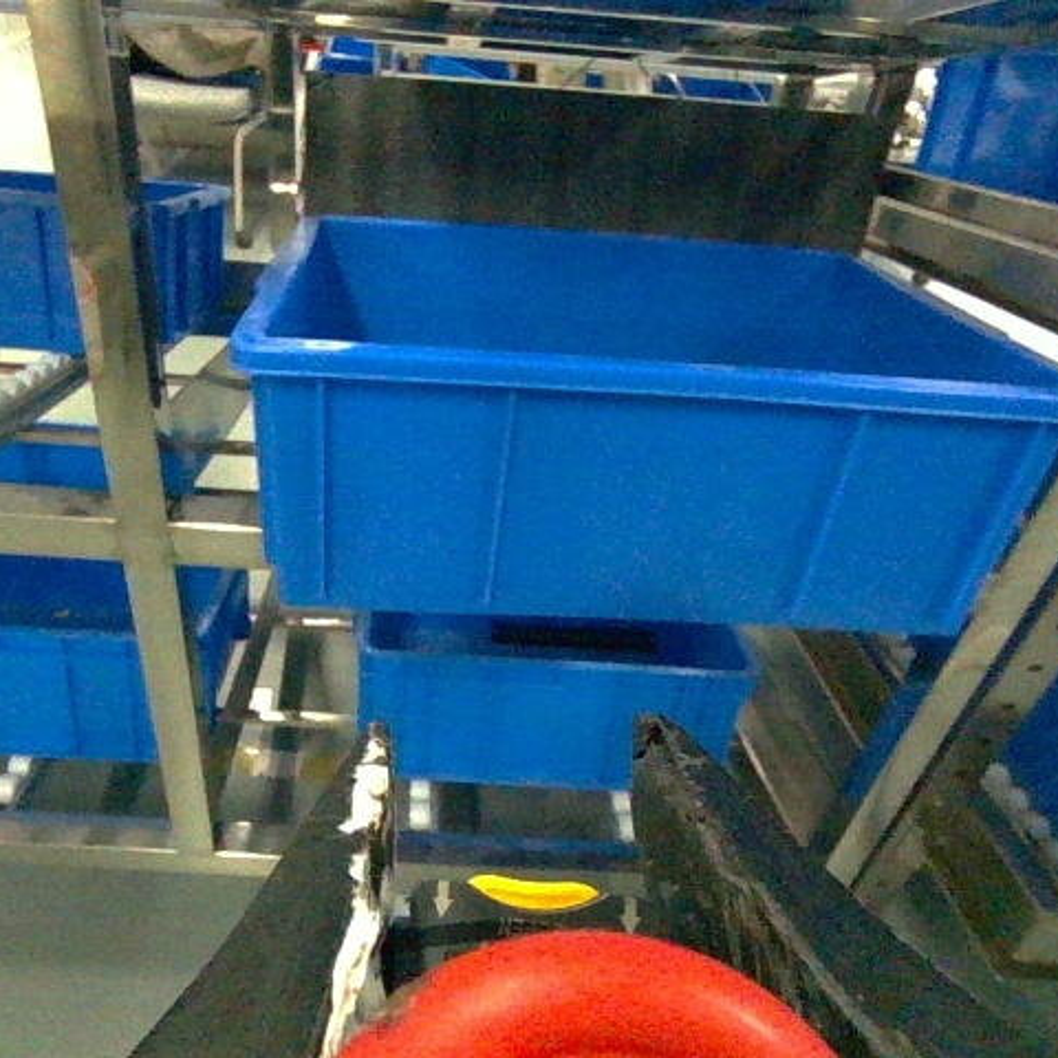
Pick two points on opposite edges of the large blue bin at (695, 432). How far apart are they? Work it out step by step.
Physical size ~ 42.1 cm
Endpoints: (256, 407), (1057, 454)
Apparent size = sqrt((1057 - 256)**2 + (454 - 407)**2) = 802 px
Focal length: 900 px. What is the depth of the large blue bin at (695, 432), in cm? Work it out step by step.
Depth = focal length * physical size / apparent size = 900 * 42.1 / 802 = 47.2 cm
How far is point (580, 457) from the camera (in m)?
0.458
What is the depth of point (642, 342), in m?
0.764
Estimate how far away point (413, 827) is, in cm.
89.8
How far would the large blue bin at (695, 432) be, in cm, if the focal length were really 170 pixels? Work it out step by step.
Depth = focal length * physical size / apparent size = 170 * 42.1 / 802 = 8.9 cm
